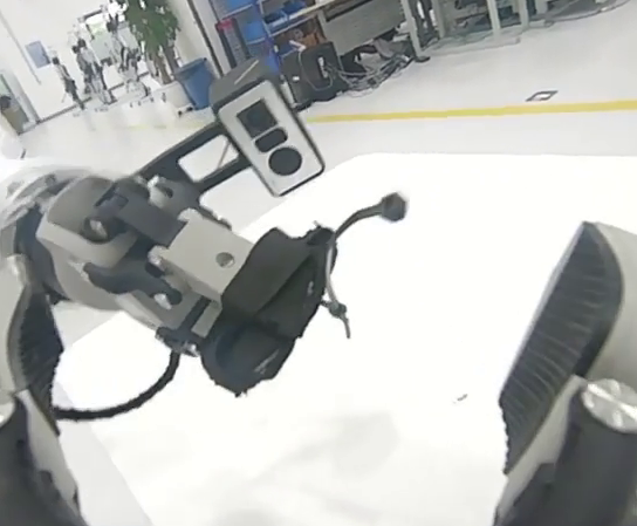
1. What's the depth to the spot at pixel (x=321, y=278)?
176 millimeters
2. How far from the spot at pixel (x=190, y=512) is the spot at pixel (x=162, y=280)?
280 millimeters
3. is the spot at pixel (x=162, y=280) behind the spot at pixel (x=190, y=512) depth-wise
True or false?
false
